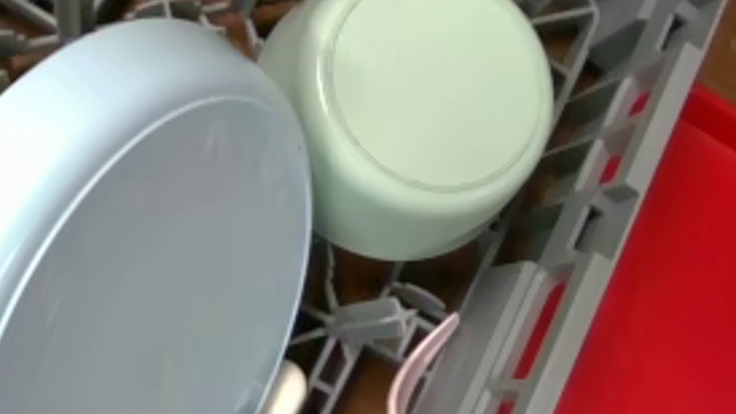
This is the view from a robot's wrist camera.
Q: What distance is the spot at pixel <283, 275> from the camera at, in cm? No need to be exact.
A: 30
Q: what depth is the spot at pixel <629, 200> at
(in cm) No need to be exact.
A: 33
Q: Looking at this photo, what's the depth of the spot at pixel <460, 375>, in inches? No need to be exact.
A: 14
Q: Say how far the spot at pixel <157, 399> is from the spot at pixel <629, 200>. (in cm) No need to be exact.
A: 18
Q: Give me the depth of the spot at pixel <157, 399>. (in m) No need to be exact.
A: 0.25
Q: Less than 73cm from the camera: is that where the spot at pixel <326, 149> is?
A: yep
